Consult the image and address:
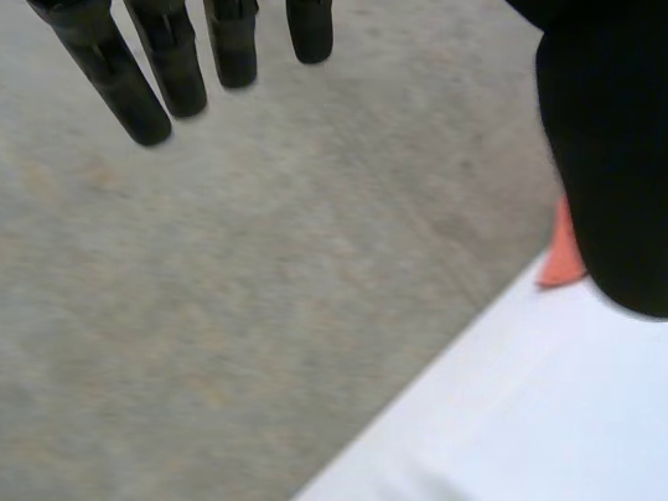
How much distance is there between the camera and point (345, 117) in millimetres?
584

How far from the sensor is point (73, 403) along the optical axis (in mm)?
496

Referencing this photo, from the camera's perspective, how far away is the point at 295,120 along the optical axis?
0.569m

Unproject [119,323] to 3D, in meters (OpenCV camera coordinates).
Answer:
(-0.228, 0.077, 0.511)

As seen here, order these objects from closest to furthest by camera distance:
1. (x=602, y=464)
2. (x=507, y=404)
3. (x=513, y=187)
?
1. (x=602, y=464)
2. (x=507, y=404)
3. (x=513, y=187)

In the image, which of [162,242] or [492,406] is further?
[162,242]

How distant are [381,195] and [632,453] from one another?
1.196 feet

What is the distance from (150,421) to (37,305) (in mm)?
168

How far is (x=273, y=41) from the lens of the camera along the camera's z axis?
56.8cm

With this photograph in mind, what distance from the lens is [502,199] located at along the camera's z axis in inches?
24.77

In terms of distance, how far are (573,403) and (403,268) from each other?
0.829 feet

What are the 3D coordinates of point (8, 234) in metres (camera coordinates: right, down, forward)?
(-0.335, -0.016, 0.489)

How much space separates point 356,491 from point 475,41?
55.6 centimetres

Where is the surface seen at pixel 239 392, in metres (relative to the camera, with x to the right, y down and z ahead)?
(-0.104, 0.157, 0.537)

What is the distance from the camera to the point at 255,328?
54.5 cm

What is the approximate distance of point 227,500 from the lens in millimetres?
528

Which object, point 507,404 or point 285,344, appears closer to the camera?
point 507,404

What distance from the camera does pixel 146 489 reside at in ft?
1.670

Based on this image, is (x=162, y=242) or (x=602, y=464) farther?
(x=162, y=242)

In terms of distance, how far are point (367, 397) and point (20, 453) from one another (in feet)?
1.207

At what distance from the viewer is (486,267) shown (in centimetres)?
61.8

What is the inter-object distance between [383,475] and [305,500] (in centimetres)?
11.2

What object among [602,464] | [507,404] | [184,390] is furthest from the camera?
[184,390]
